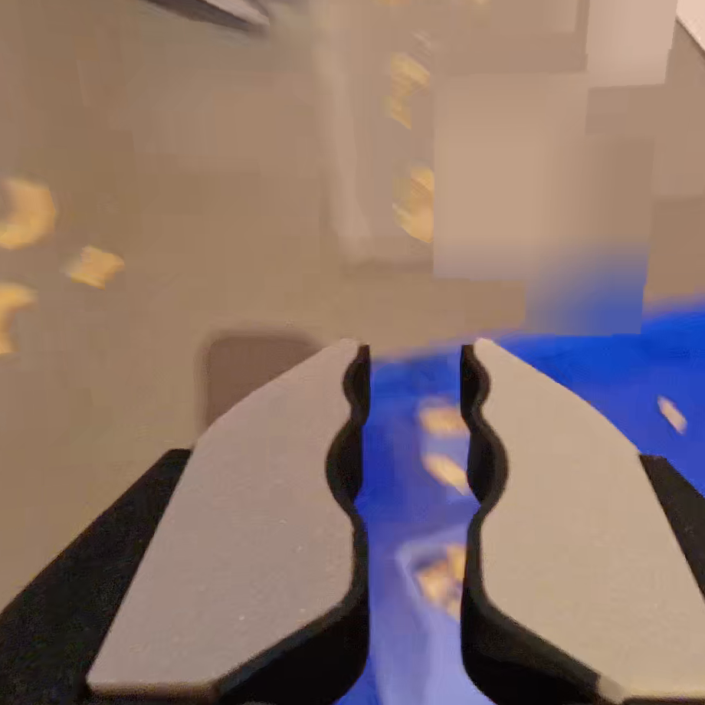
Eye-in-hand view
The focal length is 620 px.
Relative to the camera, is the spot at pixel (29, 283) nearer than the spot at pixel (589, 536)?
no
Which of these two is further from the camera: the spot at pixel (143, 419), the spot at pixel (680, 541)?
The spot at pixel (143, 419) is farther.
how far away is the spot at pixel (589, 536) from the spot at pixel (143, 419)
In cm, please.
It comes to 23.2 cm.
